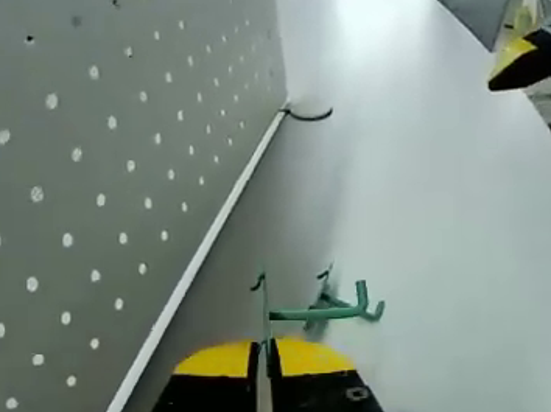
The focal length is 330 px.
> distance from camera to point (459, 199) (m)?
The camera sees point (459, 199) at a depth of 0.249 meters.
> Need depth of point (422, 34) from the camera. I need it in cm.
The depth of point (422, 34) is 61.3 centimeters.
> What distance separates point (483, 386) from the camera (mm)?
Along the camera's viewing axis, point (483, 386) is 140 millimeters out.
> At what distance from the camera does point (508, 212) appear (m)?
Point (508, 212) sits 0.229 meters from the camera.
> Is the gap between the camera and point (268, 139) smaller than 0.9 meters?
Yes
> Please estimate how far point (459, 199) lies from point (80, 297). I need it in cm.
A straight line from point (459, 199) to point (80, 297) would be 27.8 centimeters long.
